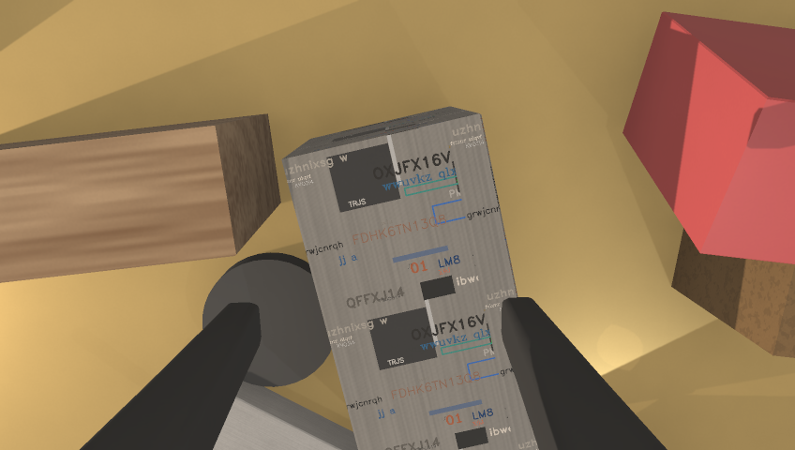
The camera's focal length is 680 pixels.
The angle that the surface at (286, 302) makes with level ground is 0 degrees.
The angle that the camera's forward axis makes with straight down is 11 degrees.
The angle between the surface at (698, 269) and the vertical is 0 degrees.
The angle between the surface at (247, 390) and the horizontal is 90 degrees.
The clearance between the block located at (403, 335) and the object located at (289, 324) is 0.2 in.
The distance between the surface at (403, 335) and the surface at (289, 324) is 3.3 in.
